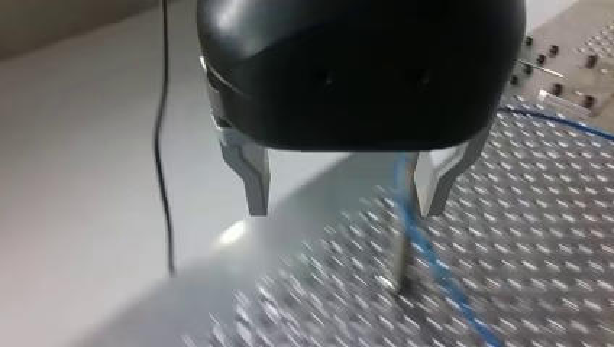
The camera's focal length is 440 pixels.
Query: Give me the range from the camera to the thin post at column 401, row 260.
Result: 26.5 cm.
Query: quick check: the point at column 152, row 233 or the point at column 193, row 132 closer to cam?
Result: The point at column 152, row 233.
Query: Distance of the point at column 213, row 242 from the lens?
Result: 32.1 cm.
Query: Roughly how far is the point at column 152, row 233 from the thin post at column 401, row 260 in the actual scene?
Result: 18.5 cm.
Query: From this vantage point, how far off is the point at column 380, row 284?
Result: 28.9 cm.
